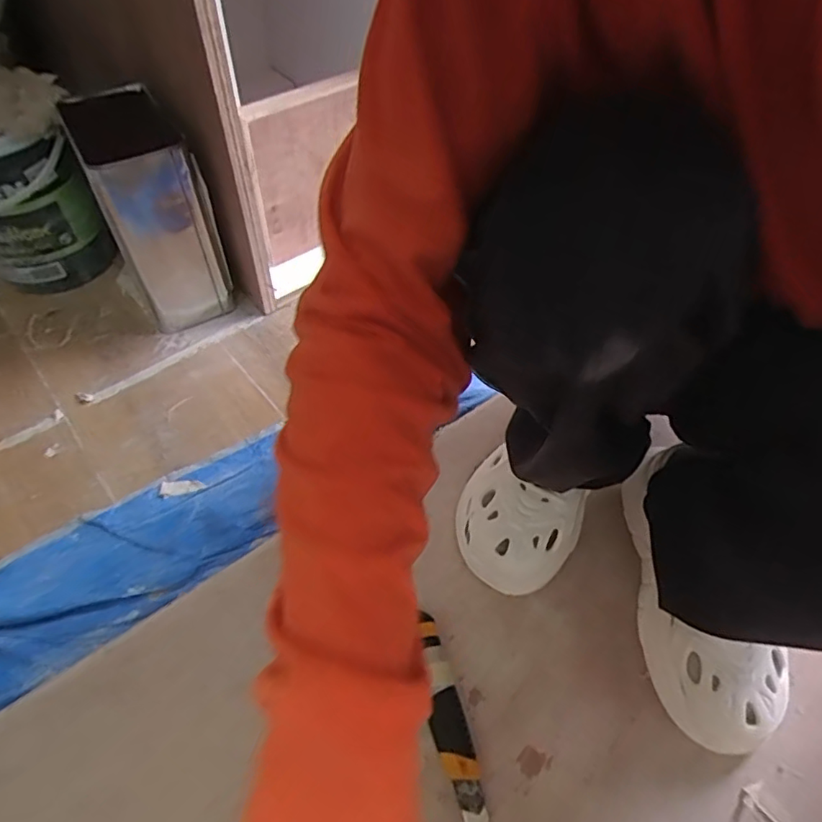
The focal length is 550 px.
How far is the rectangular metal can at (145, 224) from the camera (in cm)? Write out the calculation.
Opposite edges: (106, 90), (211, 321)
True span ~ 31.2 cm
Apparent span = sqrt((211 - 106)**2 + (321 - 90)**2) = 254 px
Distance from the camera = focal length * true span / apparent span = 550 * 31.2 / 254 = 67.6 cm
